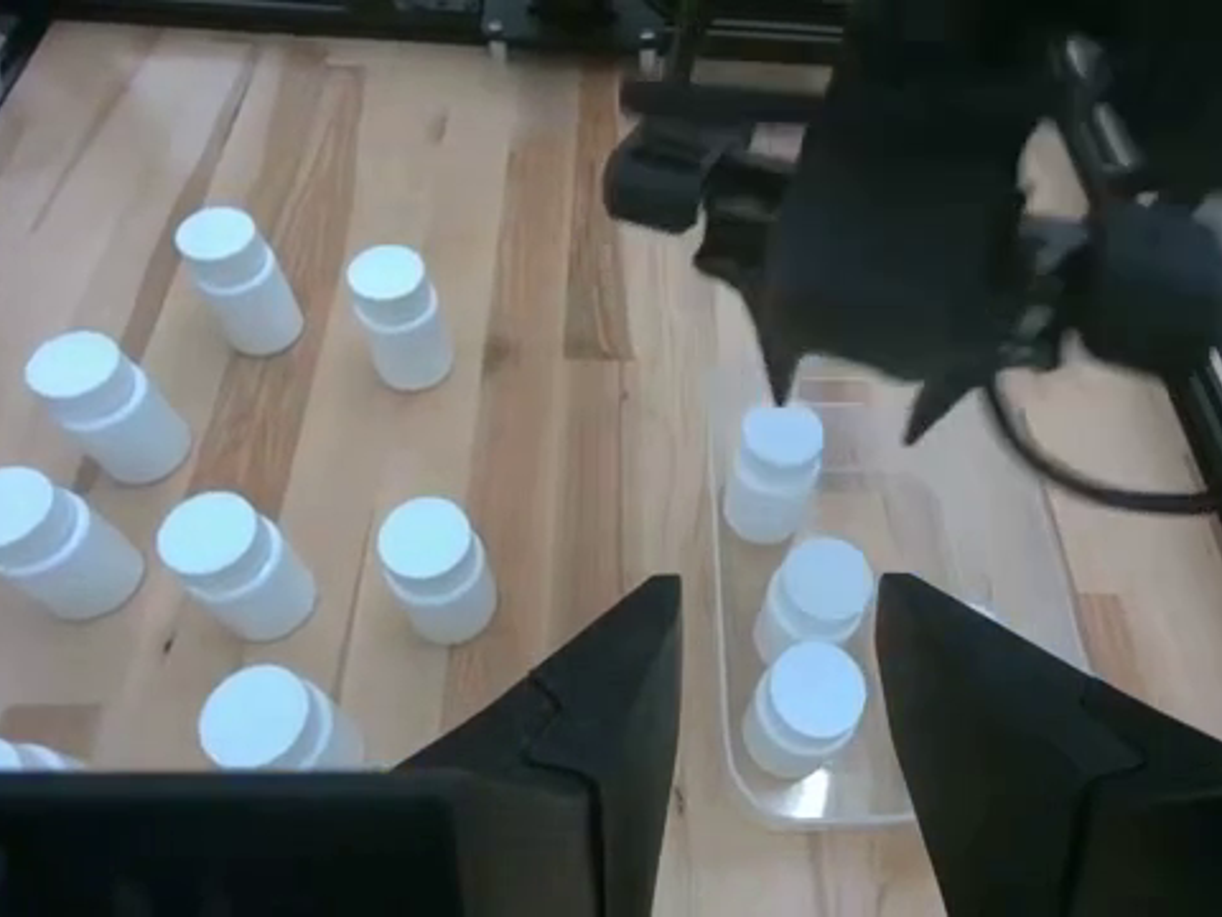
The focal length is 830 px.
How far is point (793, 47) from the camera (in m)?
0.623
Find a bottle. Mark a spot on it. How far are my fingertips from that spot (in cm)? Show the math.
Where the fingertips would meet: pixel (783, 604), depth ≈ 10.9 cm
Bottle: pixel (24, 523), depth ≈ 31.0 cm
Ahead = object depth − fingertip depth = 31.0 − 10.9 = 20.1 cm
Right of the fingertips ≈ -26.7 cm
Down from the fingertips ≈ 0.4 cm
Straight-line distance = √(ahead² + right² + down²) = √(20.1² + (-26.7)² + 0.4²) = 33.4 cm
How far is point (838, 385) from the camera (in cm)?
47.1
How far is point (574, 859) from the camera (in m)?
0.054
